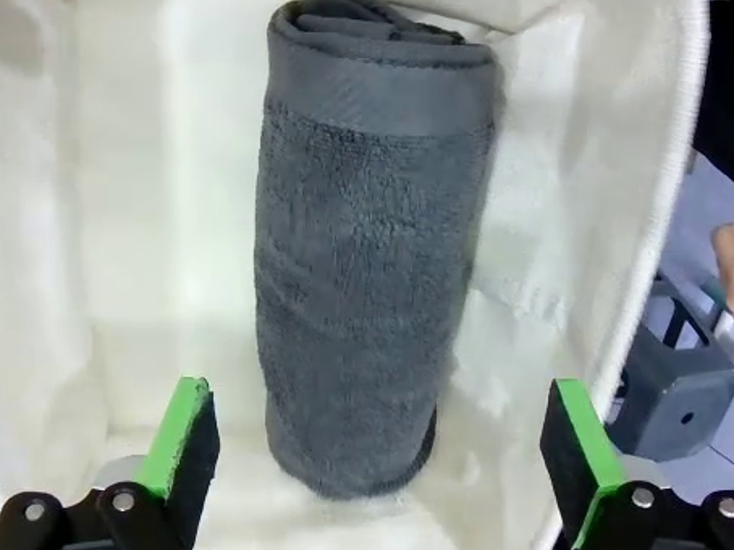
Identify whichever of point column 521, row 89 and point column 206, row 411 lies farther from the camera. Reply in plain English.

Point column 521, row 89 lies farther out.

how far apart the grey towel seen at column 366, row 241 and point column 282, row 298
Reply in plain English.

Estimated: 4.3 centimetres.

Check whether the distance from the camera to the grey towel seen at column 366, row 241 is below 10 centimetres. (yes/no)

no

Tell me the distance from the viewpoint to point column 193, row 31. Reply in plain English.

I'd estimate 21.8 centimetres.

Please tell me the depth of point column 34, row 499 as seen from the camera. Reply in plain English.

I'd say 8.8 centimetres.

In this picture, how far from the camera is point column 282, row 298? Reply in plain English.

It's about 21.4 centimetres away.

